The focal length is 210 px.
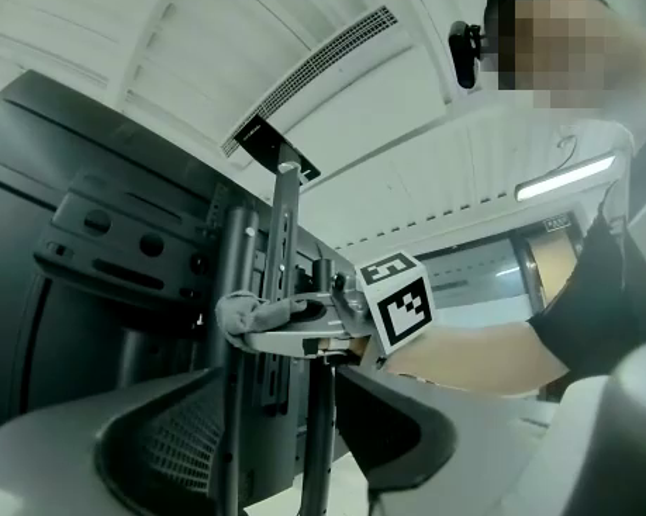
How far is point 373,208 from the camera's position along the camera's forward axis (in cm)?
266.7

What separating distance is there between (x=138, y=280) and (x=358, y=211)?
2697mm

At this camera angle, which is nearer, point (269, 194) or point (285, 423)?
point (285, 423)

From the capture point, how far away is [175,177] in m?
0.329

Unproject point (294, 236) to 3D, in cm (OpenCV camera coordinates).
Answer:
(-5.7, -4.4, 43.3)

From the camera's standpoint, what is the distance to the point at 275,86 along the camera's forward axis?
1059mm

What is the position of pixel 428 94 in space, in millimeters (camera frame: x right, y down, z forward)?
(665, -964, 1078)

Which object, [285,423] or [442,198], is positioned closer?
[285,423]

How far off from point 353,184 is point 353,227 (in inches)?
34.48

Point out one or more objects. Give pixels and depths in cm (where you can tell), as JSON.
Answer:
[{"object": "pole", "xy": [315, 488]}, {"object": "cloth", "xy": [238, 318], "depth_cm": 19.4}]

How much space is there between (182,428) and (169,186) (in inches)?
15.84

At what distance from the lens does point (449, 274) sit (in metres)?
3.022

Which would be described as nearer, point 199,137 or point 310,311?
point 310,311

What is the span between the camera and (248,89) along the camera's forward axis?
3.963 ft

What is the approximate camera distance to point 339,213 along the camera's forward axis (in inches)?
107.21

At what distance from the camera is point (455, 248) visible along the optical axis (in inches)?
120.03

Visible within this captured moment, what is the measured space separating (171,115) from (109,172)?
165.6 cm

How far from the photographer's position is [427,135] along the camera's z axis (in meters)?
1.481
